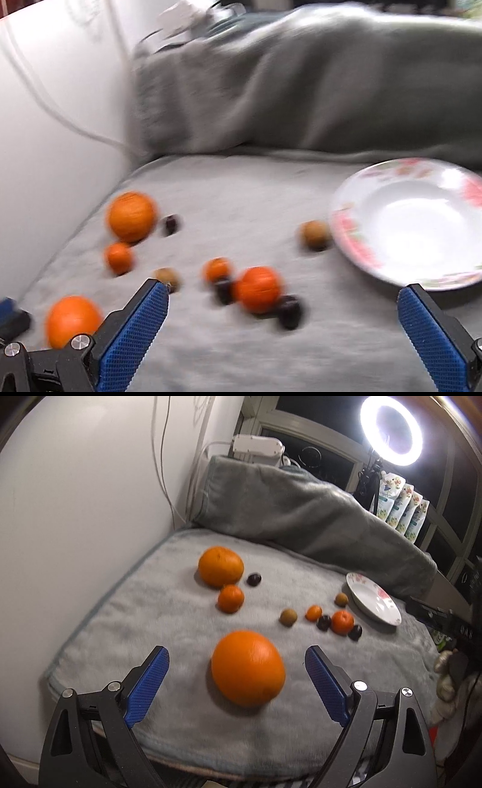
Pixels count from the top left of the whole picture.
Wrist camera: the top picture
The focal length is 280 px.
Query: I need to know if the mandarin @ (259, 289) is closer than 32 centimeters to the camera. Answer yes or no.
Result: Yes
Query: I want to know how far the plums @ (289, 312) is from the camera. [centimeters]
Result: The plums @ (289, 312) sits about 20.0 centimeters away.
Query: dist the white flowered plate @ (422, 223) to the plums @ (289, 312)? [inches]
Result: Straight line: 6.5 inches.
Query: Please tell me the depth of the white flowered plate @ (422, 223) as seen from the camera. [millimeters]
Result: The camera is 240 millimeters from the white flowered plate @ (422, 223).
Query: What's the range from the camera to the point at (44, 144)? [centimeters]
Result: Approximately 36.9 centimeters.
